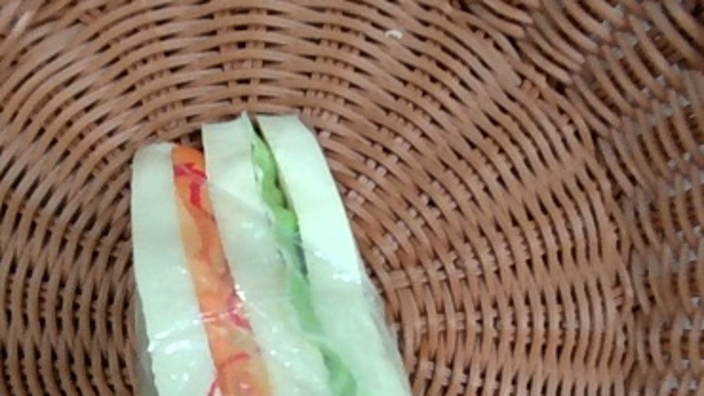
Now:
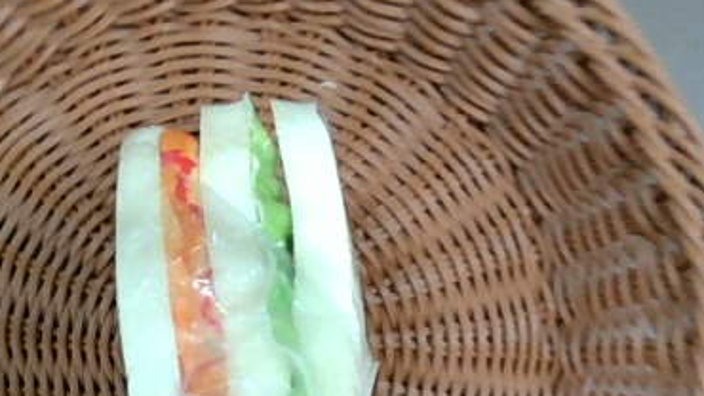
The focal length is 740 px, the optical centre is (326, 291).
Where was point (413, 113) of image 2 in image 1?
[487, 69]
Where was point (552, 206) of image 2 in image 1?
[637, 179]
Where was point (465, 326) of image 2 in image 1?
[535, 309]
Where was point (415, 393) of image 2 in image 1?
[477, 381]
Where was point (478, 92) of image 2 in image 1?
[562, 47]
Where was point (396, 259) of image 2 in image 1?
[463, 232]
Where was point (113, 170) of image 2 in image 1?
[148, 120]
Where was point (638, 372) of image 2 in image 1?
out of view
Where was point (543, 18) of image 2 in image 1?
out of view
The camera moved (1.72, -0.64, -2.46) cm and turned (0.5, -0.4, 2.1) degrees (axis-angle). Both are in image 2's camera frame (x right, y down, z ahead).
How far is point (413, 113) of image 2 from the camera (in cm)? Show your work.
In image 1: (487, 69)
Lens distortion: small
Without the rotation = (487, 69) rotated by (-0.5, 0.4, -2.1) degrees = (484, 70)
Parallax in x = 484 - 413 = 71 px
Pixels from centre = 484 - 326 = 158 px
Depth = (focal length * move right - pixels from centre * move ahead) / parallax = (740 * 1.72 - 158 * (-2.46)) / 71 = (1272.8 - (-388.68)) / 71 = 1661.48 / 71 = 23.4 cm
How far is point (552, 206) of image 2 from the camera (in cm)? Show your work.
In image 1: (637, 179)
Lens distortion: small
Without the rotation = (637, 179) rotated by (-0.5, 0.4, -2.1) degrees = (638, 174)
Parallax in x = 638 - 552 = 86 px
Pixels from centre = 638 - 326 = 312 px
Depth = (focal length * move right - pixels from centre * move ahead) / parallax = (740 * 1.72 - 312 * (-2.46)) / 86 = (1272.8 - (-767.52)) / 86 = 2040.32 / 86 = 23.7 cm
